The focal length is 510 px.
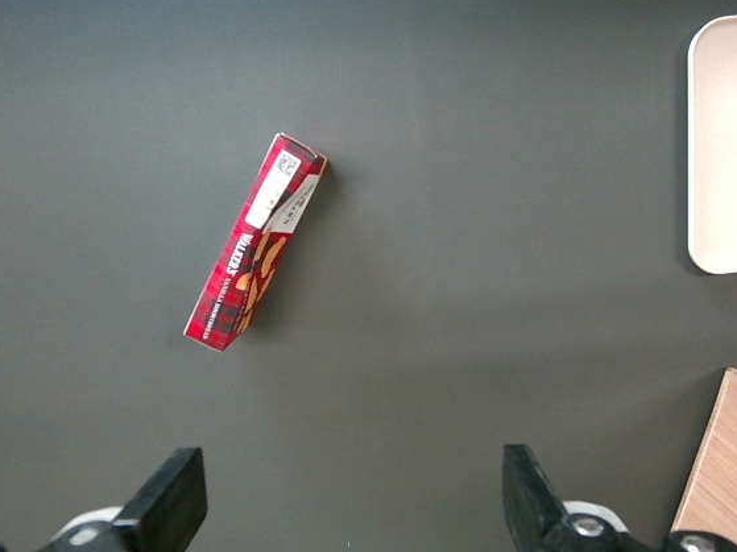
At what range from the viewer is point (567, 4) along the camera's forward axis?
0.526 metres

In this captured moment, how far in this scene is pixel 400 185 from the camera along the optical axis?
56.0cm

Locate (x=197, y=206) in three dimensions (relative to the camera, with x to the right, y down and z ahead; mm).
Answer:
(-188, -77, 569)

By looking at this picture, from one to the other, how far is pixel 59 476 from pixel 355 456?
35.7 cm

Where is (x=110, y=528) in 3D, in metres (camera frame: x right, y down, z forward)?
(-0.050, 0.049, 0.100)

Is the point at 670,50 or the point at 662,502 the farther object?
the point at 662,502

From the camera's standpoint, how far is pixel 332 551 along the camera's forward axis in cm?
62.8

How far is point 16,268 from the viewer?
0.589 meters

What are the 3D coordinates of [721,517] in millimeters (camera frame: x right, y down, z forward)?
(385, 263, 535)

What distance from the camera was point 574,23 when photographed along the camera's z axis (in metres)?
0.528

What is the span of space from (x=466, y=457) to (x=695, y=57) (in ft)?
1.666

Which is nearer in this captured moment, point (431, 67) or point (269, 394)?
point (431, 67)

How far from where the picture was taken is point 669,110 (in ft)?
1.760

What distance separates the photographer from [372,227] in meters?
0.569

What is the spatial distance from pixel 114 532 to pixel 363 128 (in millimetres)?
501

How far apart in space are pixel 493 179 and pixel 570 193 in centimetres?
8.6

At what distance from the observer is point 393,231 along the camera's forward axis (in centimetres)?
56.9

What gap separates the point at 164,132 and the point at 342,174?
19.6cm

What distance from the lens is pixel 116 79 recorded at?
0.555 metres

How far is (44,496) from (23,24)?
53.6 cm

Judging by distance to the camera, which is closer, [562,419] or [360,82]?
[360,82]
